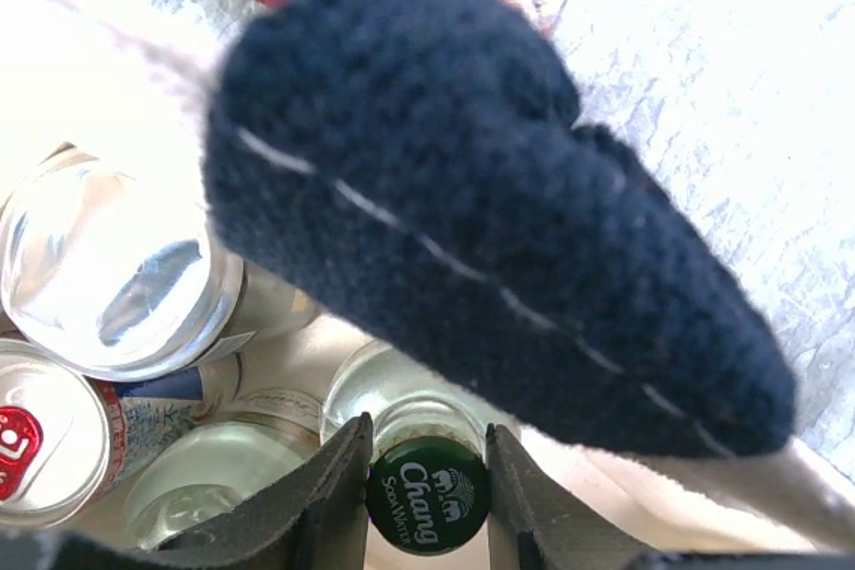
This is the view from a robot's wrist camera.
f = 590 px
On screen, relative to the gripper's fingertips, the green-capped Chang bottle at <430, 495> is lower.
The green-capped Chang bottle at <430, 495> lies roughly 1.1 in from the fingertips.
